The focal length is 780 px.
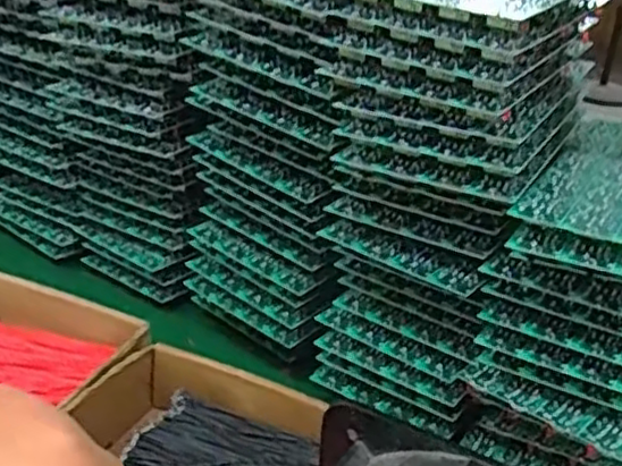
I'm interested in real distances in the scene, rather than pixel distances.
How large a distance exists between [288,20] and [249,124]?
0.075 metres

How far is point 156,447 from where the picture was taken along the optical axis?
440mm

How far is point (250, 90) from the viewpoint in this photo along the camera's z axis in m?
0.492

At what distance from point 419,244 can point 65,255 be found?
0.364 metres

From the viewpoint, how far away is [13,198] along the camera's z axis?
715 mm

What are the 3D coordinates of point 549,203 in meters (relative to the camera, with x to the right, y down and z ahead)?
(0.122, -0.015, 0.390)

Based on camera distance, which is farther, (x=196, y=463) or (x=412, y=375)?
(x=412, y=375)

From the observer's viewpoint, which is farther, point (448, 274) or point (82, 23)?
point (82, 23)

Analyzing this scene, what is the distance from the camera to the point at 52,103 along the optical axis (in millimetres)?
617

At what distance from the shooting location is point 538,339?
1.358 feet

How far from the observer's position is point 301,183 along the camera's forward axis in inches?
19.48

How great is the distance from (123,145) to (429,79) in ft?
0.899

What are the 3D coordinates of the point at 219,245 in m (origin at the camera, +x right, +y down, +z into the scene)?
(-0.065, 0.009, 0.564)

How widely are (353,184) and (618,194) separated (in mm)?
152

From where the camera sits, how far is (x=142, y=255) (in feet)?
2.070

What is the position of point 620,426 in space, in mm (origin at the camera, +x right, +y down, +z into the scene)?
(165, 104, 399)

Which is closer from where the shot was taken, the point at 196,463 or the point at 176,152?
the point at 196,463

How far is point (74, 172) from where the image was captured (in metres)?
0.653

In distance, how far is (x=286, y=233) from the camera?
1.739ft

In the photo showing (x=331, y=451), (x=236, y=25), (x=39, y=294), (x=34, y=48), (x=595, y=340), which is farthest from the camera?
(x=34, y=48)

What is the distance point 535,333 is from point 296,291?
176 millimetres

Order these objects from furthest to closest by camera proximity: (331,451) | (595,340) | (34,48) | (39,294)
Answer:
1. (34,48)
2. (39,294)
3. (595,340)
4. (331,451)

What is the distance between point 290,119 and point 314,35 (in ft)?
0.183
